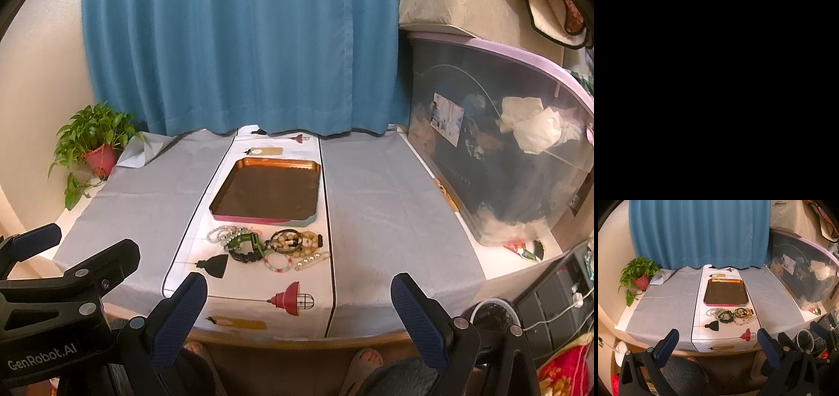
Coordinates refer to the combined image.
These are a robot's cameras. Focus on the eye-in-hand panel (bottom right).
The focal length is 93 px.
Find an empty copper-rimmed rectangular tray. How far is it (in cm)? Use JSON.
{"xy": [726, 292], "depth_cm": 58.2}
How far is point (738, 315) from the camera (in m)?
0.452
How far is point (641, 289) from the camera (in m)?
0.619
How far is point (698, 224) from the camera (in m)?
0.532
